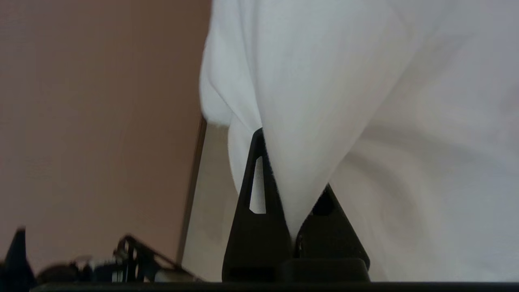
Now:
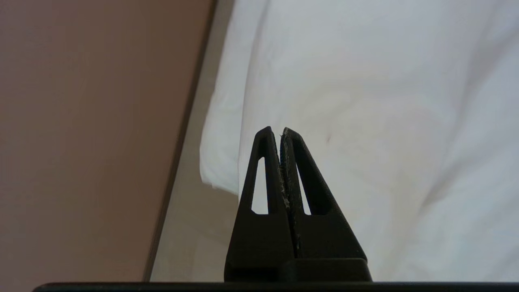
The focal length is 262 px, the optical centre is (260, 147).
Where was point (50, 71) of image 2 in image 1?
[84, 30]
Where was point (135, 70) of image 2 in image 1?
[161, 26]
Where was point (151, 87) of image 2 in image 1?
[179, 44]
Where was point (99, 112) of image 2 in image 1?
[131, 69]
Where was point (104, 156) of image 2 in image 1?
[139, 112]
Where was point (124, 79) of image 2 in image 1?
[152, 36]
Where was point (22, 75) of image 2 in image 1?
[60, 34]
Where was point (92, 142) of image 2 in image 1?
[127, 98]
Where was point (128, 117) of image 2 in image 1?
[158, 74]
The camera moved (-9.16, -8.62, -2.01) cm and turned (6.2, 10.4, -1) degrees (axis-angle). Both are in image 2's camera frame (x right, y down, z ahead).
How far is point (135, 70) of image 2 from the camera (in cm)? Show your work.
In image 1: (161, 26)
Lens distortion: small
Without the rotation = (161, 26) rotated by (-6.2, -10.4, 1) degrees = (110, 48)
Disparity in x = 110 - 135 = -25 px
Pixels from centre = 110 - 260 = -150 px
Depth = (focal length · move right - pixels from centre · move ahead) / disparity = (262 · (-9.16) - (-150) · (-2.01)) / (-25) = (-2399.92 - 301.5) / (-25) = -2701.42 / (-25) = 108.1 cm
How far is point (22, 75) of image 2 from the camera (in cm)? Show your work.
In image 1: (60, 34)
Lens distortion: small
Without the rotation = (60, 34) rotated by (-6.2, -10.4, 1) degrees = (-14, 46)
Disparity in x = -14 - 22 = -36 px
Pixels from centre = -14 - 260 = -274 px
Depth = (focal length · move right - pixels from centre · move ahead) / disparity = (262 · (-9.16) - (-274) · (-2.01)) / (-36) = (-2399.92 - 550.74) / (-36) = -2950.66 / (-36) = 82.0 cm
